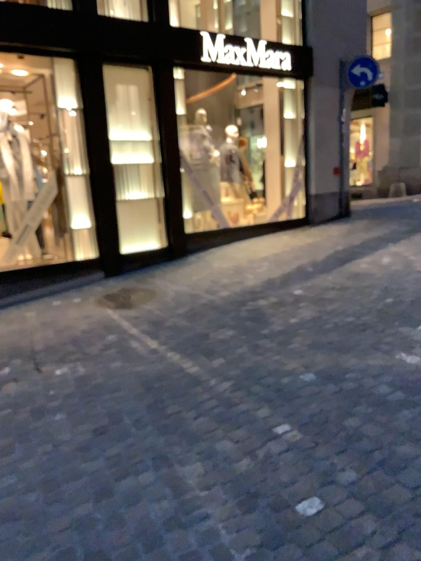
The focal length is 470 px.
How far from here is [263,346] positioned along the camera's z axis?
343 centimetres

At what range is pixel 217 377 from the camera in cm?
306

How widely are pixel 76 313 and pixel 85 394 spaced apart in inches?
74.5

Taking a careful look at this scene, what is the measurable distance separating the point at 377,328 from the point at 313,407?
1154mm

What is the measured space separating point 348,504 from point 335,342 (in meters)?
1.60

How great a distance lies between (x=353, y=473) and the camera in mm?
1948

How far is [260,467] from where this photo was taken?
6.84 ft

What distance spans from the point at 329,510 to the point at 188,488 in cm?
59

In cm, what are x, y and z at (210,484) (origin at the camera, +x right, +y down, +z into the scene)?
(0, 90, 202)

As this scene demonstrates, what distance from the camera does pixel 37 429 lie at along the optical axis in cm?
272

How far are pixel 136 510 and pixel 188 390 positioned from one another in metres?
1.05

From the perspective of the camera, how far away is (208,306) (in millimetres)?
4578

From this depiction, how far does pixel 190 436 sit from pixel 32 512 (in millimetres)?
791

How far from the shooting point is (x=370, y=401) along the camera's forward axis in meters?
2.46

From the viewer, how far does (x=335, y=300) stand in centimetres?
418

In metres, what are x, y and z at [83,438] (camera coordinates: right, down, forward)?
(-0.68, 0.88, 2.54)

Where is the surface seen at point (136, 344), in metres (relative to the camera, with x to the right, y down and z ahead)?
(-0.60, 0.57, 3.88)

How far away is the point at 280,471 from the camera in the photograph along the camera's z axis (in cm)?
204
